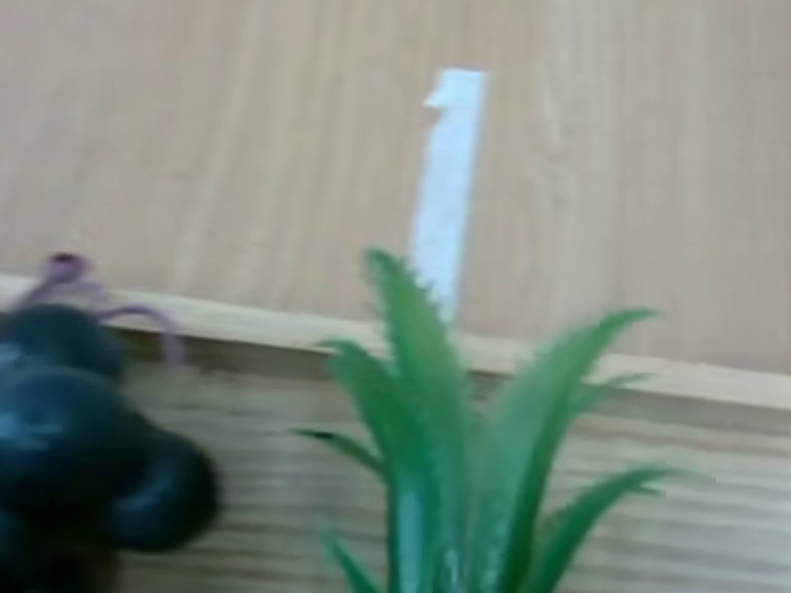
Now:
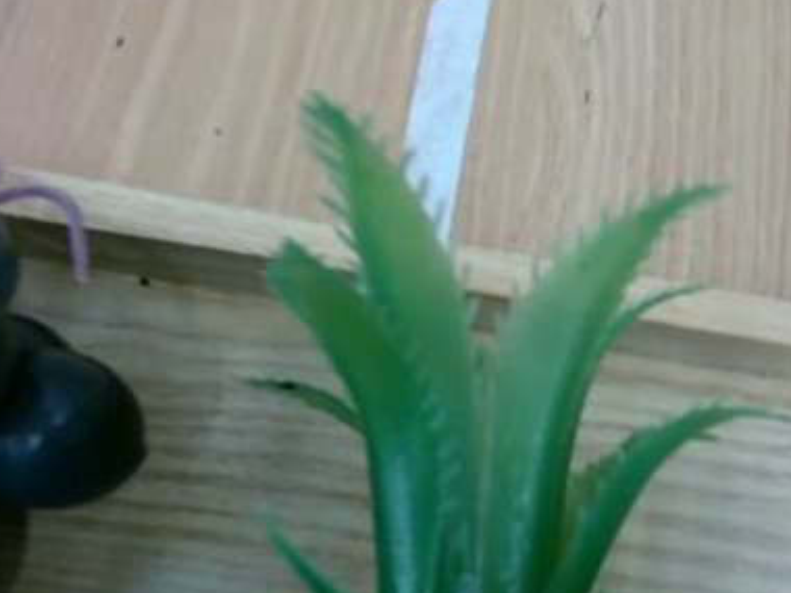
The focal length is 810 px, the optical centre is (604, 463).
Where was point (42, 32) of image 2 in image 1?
[116, 171]
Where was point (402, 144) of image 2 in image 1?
[409, 250]
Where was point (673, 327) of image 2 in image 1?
[636, 392]
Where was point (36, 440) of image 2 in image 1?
[146, 500]
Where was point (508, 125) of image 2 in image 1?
[496, 229]
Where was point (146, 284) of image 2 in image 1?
[207, 373]
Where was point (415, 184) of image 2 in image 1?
[420, 280]
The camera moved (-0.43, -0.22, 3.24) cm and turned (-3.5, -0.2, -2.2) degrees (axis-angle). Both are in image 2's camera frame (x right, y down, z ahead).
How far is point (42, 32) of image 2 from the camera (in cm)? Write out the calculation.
Same point in image 1: (116, 171)
Lens distortion: small
Corrected for the turn = (116, 171) rotated by (3.5, 0.2, 2.2) degrees = (120, 95)
Parallax in x = 120 - 42 = 78 px
Pixels from centre = 120 - 604 = -484 px
Depth = (focal length * move right - pixels from centre * move ahead) / parallax = (810 * (-0.43) - (-484) * 3.24) / 78 = (-348.3 - (-1568.16)) / 78 = 1219.86 / 78 = 15.6 cm
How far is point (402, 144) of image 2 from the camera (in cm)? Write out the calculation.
Same point in image 1: (409, 250)
Lens distortion: small
Corrected for the turn = (409, 250) rotated by (3.5, 0.2, 2.2) degrees = (418, 189)
Parallax in y = 189 - 144 = 45 px
Pixels from centre = 189 - 463 = -274 px
Depth = (focal length * move down - pixels from centre * move ahead) / parallax = (810 * (-0.22) - (-274) * 3.24) / 45 = (-178.2 - (-887.76)) / 45 = 709.56 / 45 = 15.8 cm
